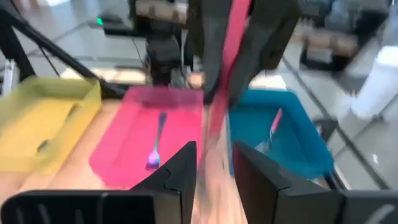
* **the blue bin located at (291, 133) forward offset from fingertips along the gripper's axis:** 13.7 in
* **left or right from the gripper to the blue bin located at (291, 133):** Right
